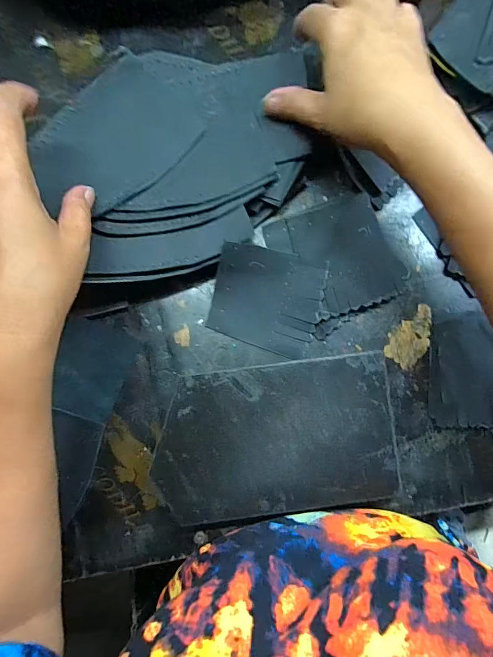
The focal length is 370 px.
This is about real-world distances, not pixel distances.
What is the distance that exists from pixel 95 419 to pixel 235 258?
192mm

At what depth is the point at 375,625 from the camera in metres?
0.17

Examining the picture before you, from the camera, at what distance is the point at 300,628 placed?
191 mm

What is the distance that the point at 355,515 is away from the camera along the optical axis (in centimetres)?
29.0

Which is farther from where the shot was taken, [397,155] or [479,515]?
[479,515]

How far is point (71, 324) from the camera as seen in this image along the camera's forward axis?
1.192ft

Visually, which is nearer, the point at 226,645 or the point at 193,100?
the point at 226,645

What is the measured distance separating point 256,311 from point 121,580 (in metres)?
0.33

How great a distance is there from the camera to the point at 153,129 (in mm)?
341

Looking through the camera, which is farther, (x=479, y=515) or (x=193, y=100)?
(x=479, y=515)

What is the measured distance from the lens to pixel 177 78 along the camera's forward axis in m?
0.36

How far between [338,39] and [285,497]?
1.097 ft

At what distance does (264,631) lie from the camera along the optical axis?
19.3cm

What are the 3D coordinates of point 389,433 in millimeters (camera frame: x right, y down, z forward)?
(125, 93, 305)

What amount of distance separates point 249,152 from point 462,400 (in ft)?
0.93

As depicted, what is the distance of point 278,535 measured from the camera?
27.7 cm

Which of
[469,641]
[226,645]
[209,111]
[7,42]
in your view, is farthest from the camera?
[7,42]

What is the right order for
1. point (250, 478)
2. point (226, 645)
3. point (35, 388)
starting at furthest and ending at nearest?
point (250, 478) → point (35, 388) → point (226, 645)

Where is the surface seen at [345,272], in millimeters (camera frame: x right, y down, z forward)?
(91, -48, 342)

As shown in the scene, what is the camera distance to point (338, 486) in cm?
30.2

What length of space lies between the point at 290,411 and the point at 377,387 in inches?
3.11

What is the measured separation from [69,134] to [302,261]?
0.20m

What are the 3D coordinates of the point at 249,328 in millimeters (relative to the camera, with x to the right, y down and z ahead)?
(5, 3, 349)
